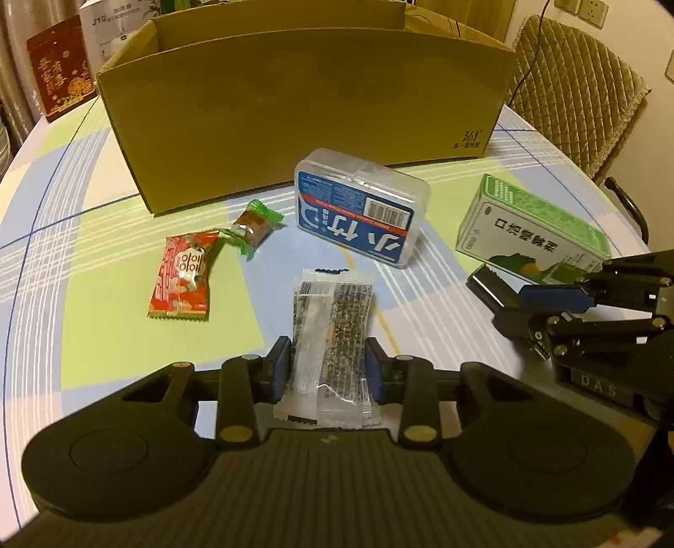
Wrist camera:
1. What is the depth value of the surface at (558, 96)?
0.593 meters.
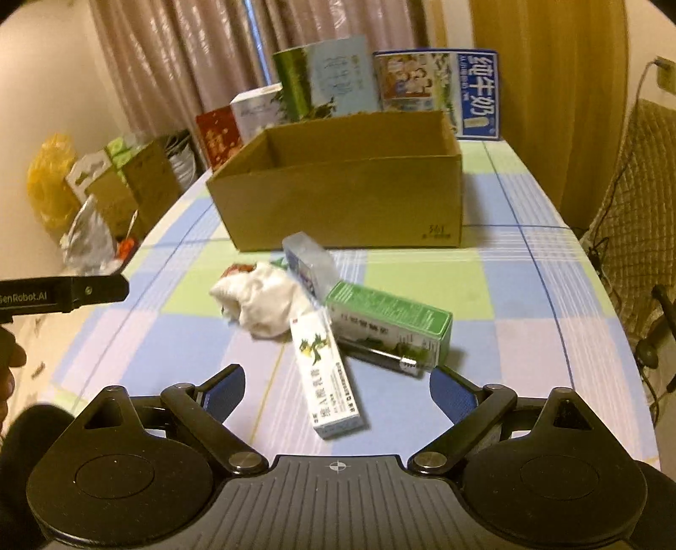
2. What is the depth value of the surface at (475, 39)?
0.531 meters.
